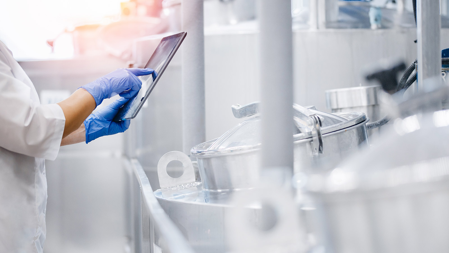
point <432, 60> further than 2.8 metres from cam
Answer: No.
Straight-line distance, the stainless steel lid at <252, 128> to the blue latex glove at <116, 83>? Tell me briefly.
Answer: About 0.322 metres.
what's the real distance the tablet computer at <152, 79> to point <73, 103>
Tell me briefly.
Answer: I'd say 0.186 metres.
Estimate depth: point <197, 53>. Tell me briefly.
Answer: Looks like 1.417 metres.
